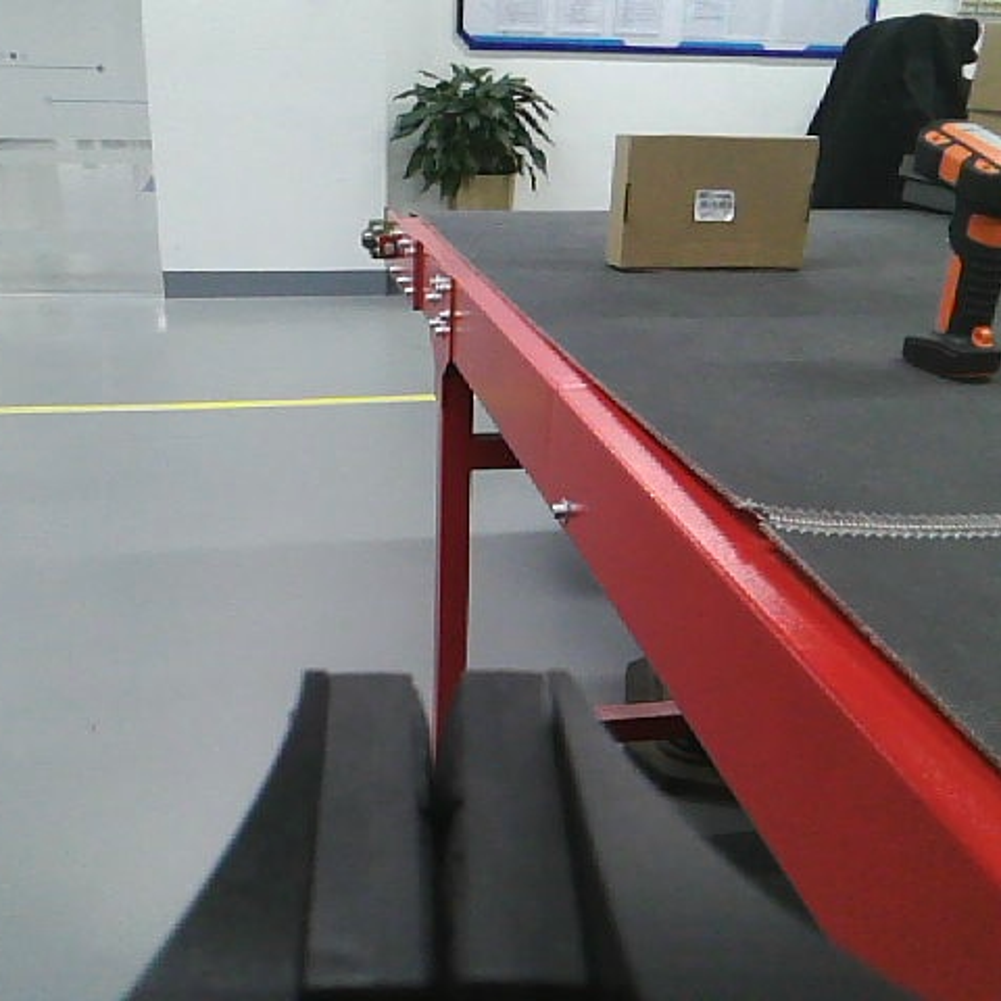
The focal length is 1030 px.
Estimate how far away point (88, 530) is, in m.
2.235
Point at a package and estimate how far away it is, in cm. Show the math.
Position in the image: (697, 199)
Endpoints: (612, 202), (808, 202)
Apparent size = 808 - 612 = 196 px
True size: about 22.1 cm
Distance = focal length * true size / apparent size = 1030 * 22.1 / 196 = 116.1 cm
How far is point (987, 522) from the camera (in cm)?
55.8
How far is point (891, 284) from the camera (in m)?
1.154
